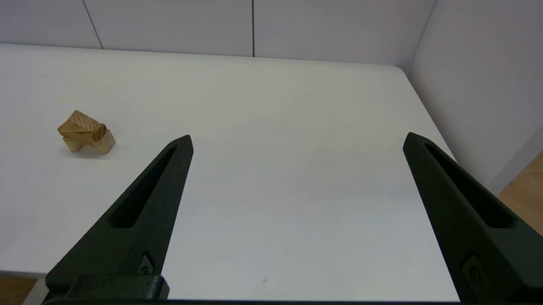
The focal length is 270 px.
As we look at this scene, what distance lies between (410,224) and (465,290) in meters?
0.300

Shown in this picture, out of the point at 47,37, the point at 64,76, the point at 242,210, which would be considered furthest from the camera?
the point at 47,37

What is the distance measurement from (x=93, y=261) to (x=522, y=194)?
606 mm

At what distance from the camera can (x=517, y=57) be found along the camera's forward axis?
14.98 inches

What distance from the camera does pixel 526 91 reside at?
14.37 inches

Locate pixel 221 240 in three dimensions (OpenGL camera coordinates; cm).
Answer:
(-6.1, -10.4, -32.8)

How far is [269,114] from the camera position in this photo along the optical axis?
0.523m

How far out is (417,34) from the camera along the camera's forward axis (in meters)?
0.631

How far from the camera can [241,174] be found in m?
0.408

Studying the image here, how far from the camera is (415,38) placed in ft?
2.091

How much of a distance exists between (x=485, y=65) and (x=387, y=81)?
214mm

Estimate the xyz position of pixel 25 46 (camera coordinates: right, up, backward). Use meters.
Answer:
(-0.645, 0.282, -0.712)

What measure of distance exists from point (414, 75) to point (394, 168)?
0.357 metres

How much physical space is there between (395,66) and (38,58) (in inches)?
34.91

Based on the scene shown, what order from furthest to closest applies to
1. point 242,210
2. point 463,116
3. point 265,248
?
point 463,116 > point 242,210 > point 265,248

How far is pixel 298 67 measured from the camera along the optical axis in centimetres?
67.0

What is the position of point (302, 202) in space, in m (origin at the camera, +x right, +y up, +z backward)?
(0.041, -0.065, -0.373)

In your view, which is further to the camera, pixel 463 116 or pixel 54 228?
pixel 463 116

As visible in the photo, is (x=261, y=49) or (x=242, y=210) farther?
(x=261, y=49)

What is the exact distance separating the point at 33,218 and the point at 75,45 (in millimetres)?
536

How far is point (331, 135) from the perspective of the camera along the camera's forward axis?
1.579 ft

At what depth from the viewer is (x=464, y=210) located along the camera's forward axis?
0.082 meters

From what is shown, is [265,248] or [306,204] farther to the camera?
[306,204]
